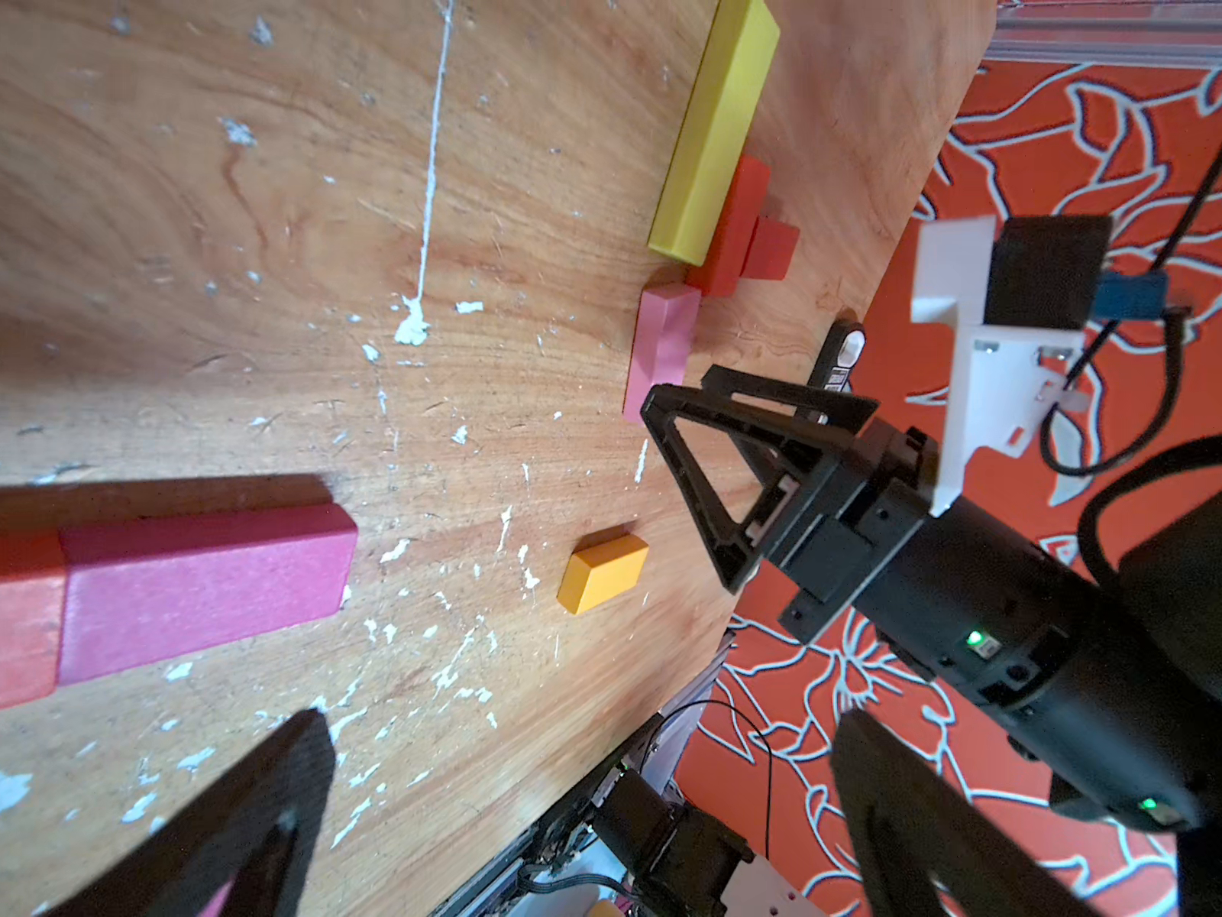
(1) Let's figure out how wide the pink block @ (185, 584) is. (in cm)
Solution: 3.0
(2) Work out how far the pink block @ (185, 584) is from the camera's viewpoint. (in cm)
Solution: 11.6
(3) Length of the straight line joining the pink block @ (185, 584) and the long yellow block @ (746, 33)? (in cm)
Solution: 24.1
